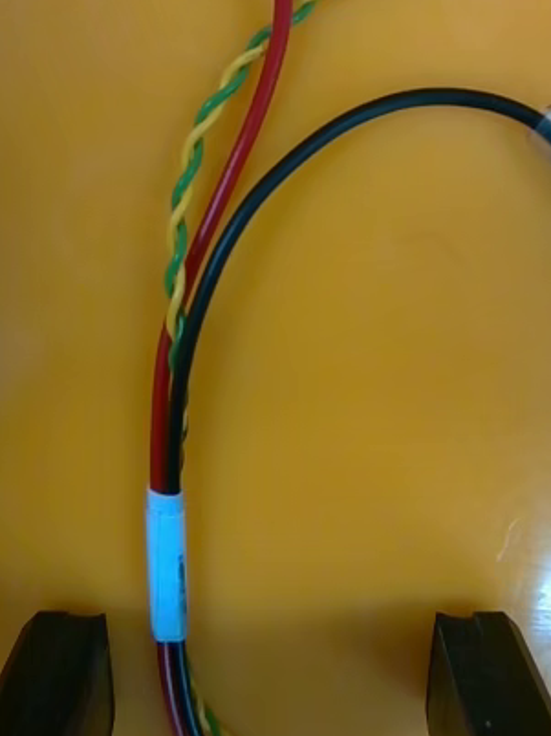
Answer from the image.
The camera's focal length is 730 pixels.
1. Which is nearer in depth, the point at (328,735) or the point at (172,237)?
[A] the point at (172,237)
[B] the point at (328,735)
A
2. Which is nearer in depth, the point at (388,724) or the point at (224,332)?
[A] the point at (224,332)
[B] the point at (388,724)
A
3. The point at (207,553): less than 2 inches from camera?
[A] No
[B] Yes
A
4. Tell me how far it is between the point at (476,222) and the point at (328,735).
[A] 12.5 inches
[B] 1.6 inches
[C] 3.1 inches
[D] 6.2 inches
C
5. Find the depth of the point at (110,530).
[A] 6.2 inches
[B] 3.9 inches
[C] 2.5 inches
B
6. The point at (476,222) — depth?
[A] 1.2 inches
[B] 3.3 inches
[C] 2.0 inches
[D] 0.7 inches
B
